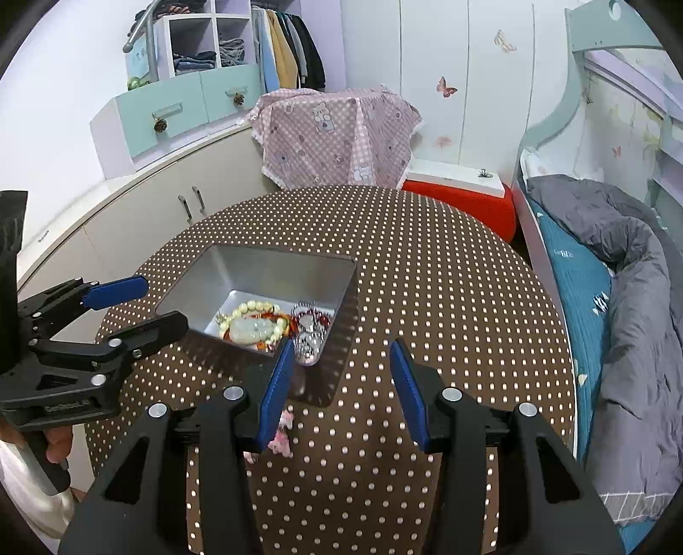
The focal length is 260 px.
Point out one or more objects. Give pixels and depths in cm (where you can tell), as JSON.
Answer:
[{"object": "pale jade pendant", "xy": [250, 327], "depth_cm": 22.4}, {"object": "red stool", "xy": [462, 201], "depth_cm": 123.1}, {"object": "grey duvet", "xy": [633, 265]}, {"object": "silver metal tin", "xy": [265, 267], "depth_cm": 22.7}, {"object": "round brown polka-dot table", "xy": [449, 278], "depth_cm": 26.5}, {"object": "pink bunny charm", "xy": [280, 440]}]

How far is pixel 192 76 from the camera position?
25.62 inches

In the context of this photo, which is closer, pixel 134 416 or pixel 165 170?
pixel 134 416

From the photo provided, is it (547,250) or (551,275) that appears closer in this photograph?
(551,275)

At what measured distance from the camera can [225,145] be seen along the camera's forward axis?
0.848 m

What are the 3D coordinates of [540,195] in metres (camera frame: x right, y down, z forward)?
(0.935, -0.389, 0.945)

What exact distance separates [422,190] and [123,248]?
4.371 ft

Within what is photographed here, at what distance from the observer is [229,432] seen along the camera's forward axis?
5.8 centimetres

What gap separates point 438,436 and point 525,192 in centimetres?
145.6

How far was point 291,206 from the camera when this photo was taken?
40.5 cm

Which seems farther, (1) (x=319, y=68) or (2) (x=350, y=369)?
(1) (x=319, y=68)

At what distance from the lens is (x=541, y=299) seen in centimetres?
23.2

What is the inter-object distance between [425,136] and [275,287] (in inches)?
60.44

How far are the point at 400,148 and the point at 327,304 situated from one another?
1.224 m

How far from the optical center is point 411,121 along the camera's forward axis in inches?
47.47

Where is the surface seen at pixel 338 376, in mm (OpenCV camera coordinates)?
(-2, 72, 184)

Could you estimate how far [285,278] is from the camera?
230 millimetres

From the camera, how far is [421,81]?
116.1cm
